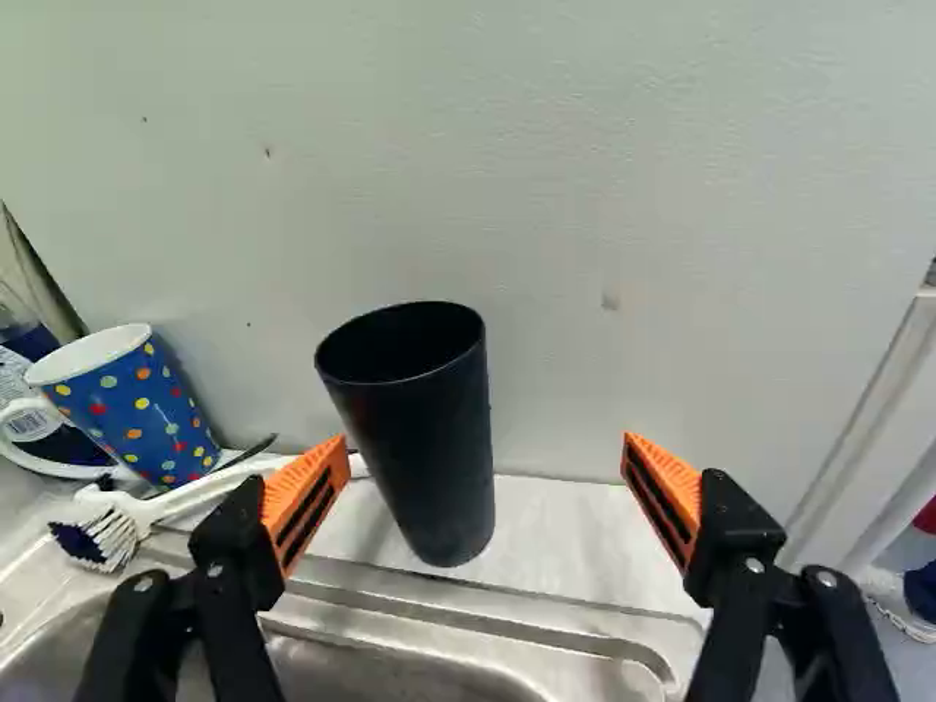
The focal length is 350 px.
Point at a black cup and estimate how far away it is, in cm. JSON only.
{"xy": [430, 455], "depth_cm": 17.3}
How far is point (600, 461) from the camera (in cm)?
27.5
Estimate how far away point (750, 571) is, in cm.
10.3
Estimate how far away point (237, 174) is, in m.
0.22
